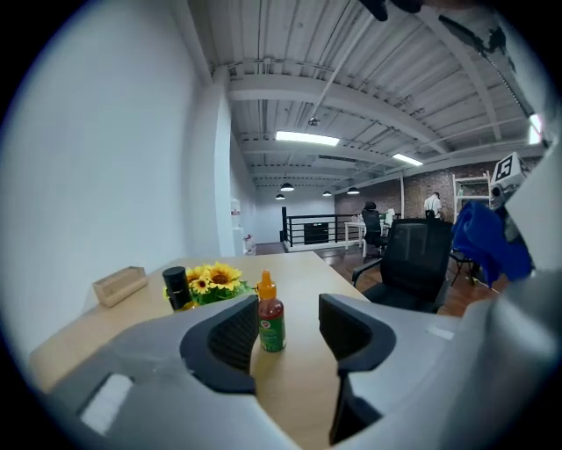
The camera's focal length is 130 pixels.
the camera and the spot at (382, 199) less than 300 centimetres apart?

No.

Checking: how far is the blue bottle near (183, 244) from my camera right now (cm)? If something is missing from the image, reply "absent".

absent

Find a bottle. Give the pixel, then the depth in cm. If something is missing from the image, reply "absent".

(270, 319), 20 centimetres

